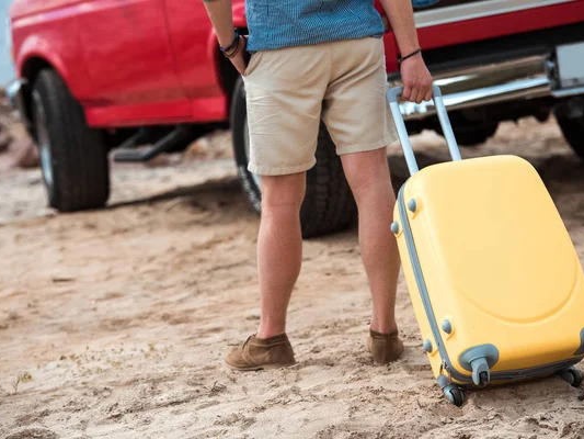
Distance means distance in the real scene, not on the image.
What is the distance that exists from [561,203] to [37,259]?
274 centimetres

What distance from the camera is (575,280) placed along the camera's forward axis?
4.37 metres

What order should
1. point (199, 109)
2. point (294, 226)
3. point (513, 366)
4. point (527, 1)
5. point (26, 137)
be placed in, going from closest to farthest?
1. point (513, 366)
2. point (294, 226)
3. point (527, 1)
4. point (199, 109)
5. point (26, 137)

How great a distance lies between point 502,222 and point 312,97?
86 cm

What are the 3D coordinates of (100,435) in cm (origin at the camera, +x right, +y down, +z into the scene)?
(-47, 53, 476)

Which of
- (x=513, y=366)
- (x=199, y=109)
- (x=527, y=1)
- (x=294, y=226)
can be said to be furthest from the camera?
(x=199, y=109)

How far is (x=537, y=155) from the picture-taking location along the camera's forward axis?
12552 millimetres

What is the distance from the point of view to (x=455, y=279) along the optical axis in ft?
14.0

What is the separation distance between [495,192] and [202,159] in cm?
1444

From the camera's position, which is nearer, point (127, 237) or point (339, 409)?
point (339, 409)

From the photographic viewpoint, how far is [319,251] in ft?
28.0

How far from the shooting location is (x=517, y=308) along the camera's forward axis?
4236 mm

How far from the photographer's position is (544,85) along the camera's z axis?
307 inches

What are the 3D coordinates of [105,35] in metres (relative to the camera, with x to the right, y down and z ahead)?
(-0.96, -0.95, 10.04)

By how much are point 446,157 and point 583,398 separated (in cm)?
813

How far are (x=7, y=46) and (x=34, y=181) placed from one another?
5.15 metres

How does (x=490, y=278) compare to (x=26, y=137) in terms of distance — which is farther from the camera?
(x=26, y=137)

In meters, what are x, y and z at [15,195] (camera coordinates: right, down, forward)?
(-2.29, -0.20, 16.06)

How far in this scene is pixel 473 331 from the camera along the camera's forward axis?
4.19 meters

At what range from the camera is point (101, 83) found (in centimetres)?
1051

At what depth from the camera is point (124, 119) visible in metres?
10.7

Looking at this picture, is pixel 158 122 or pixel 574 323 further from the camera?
pixel 158 122

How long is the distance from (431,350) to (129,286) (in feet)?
12.8
